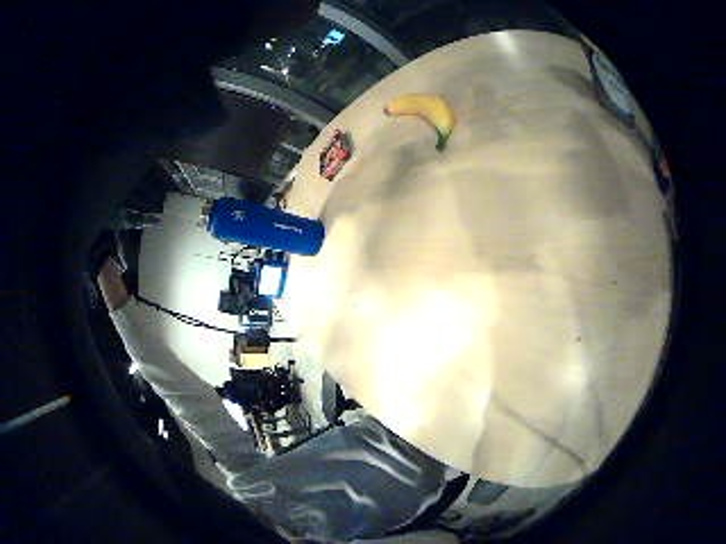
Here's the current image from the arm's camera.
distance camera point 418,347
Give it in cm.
17.9
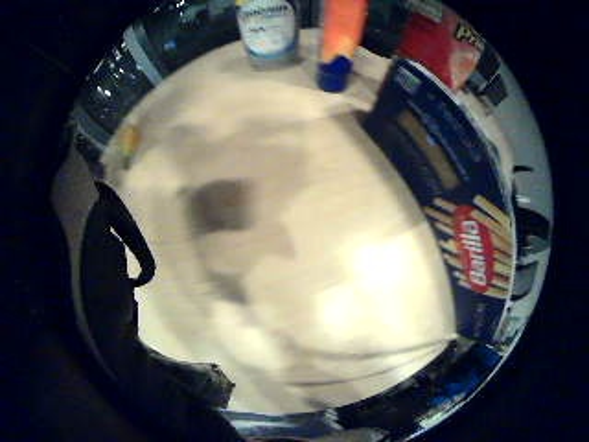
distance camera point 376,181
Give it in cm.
7.1
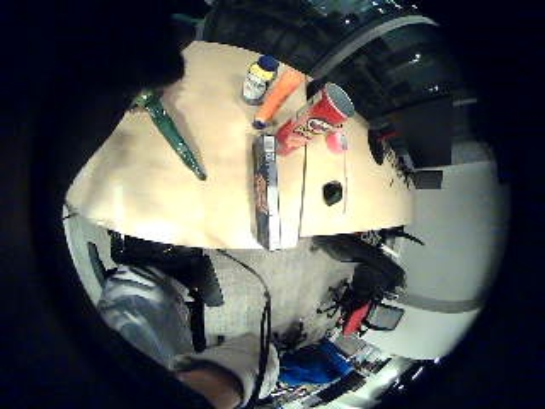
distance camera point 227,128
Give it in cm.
26.9
